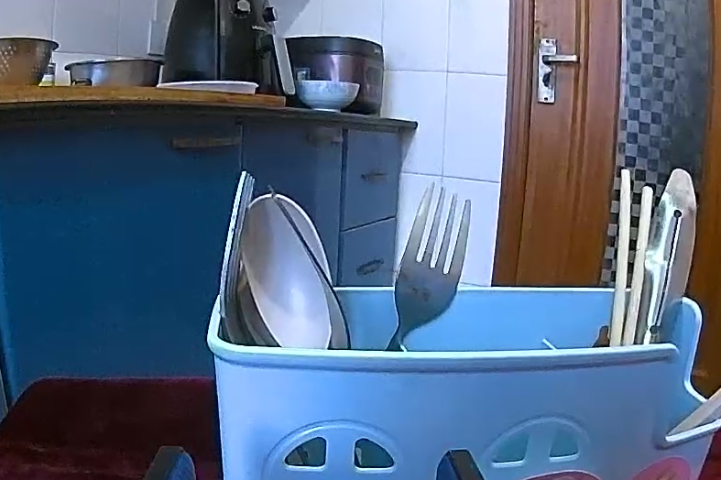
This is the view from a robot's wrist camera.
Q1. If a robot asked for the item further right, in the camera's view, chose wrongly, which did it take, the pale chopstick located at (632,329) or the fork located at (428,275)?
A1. the fork

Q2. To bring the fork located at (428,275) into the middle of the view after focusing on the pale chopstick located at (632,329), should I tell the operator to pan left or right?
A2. left

